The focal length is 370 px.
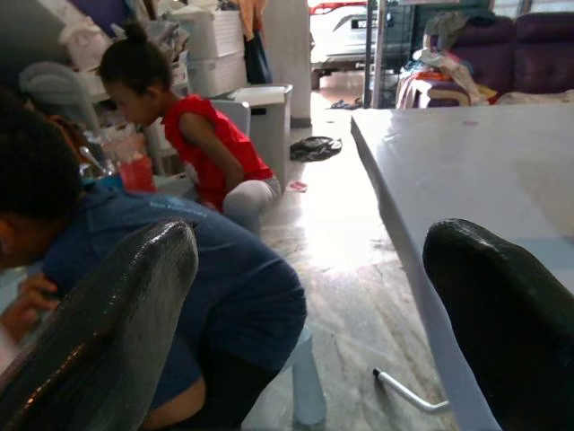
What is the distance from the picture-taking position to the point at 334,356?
106.5 cm

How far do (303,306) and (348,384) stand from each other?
0.430 meters

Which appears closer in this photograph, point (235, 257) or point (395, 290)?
point (235, 257)

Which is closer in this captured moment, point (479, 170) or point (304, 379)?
point (479, 170)

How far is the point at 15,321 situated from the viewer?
1.344 ft

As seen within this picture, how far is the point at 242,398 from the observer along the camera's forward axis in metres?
0.566

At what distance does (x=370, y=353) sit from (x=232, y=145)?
2.343 feet

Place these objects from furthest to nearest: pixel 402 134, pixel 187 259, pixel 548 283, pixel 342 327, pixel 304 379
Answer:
pixel 342 327 → pixel 304 379 → pixel 402 134 → pixel 187 259 → pixel 548 283

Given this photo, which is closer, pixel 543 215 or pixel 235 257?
pixel 543 215

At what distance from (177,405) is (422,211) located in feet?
1.218

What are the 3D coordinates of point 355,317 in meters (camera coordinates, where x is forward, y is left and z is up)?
(1.194, -0.213, -0.331)

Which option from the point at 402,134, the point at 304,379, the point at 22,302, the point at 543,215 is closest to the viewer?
the point at 543,215

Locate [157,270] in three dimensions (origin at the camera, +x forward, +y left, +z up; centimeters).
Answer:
(7.5, 2.7, -1.1)

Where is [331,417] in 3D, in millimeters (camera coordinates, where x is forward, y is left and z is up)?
(914, -103, -504)

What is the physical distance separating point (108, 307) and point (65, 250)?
1.498 feet

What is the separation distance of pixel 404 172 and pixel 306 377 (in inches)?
24.30

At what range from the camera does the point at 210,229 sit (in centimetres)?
57.9

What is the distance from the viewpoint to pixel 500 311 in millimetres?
73

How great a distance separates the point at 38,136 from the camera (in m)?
0.431

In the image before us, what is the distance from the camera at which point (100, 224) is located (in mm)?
476

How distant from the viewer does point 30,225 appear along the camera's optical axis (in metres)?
0.441

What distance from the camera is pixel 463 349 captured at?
0.295 ft

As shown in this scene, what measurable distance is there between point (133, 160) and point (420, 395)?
0.974 m
